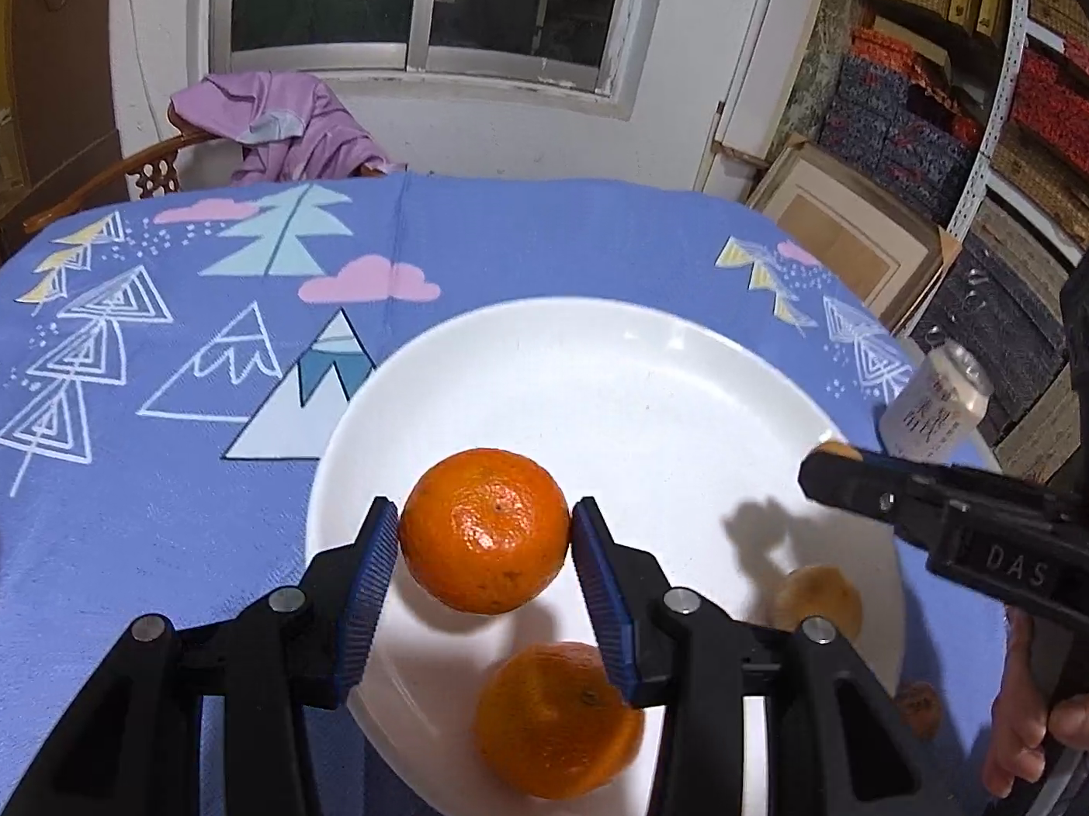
Estimate the orange near (x=483, y=523)'s real width, not how big it looks in the image.
=> 0.042 metres
Report the depth value at the blue cloth near (x=125, y=418).
=> 0.191 metres
So which is further, the purple cloth near (x=289, y=121) or the orange near (x=483, y=523)?
=> The purple cloth
